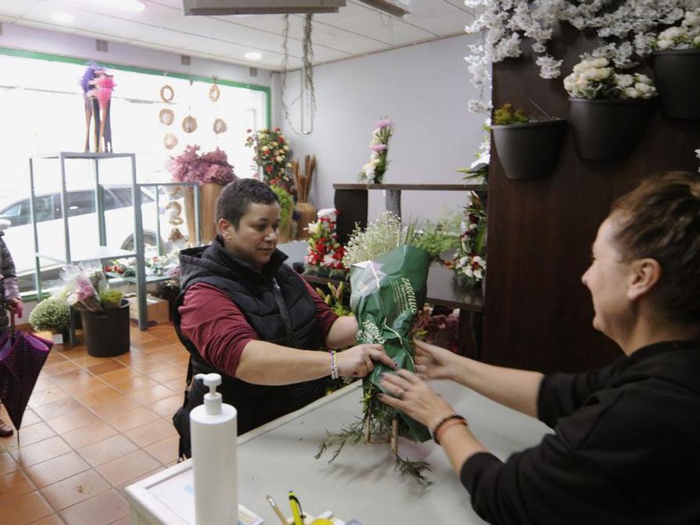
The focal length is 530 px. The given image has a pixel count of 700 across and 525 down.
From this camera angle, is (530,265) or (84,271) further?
(84,271)

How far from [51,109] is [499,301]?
4887 millimetres

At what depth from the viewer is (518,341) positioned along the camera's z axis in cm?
221

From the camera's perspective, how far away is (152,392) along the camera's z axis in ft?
12.1

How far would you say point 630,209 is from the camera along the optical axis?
3.02 feet

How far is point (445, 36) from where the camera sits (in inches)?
217

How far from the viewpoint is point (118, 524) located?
7.41 ft

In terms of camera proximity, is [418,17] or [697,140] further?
[418,17]

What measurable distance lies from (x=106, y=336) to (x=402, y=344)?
3748mm

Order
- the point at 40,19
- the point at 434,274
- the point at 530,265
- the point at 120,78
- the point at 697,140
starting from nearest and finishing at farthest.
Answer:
the point at 697,140 → the point at 530,265 → the point at 434,274 → the point at 40,19 → the point at 120,78

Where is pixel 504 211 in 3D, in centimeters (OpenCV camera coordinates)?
(61, -20, 218)

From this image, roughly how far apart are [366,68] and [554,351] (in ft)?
16.1

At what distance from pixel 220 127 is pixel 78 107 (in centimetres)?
157

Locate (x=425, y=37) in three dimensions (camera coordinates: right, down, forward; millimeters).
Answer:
(762, -2310, 5532)

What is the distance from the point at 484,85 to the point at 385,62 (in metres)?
4.12

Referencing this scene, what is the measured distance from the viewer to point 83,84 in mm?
4568

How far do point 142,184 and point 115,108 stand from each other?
132 cm

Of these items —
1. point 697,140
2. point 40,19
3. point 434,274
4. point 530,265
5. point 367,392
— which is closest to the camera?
point 367,392

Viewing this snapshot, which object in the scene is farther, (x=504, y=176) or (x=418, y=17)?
(x=418, y=17)

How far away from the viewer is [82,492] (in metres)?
2.48

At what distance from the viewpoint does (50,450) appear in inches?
112

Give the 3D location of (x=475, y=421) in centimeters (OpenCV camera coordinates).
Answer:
(35, 44, 152)

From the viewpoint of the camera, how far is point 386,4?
174 centimetres
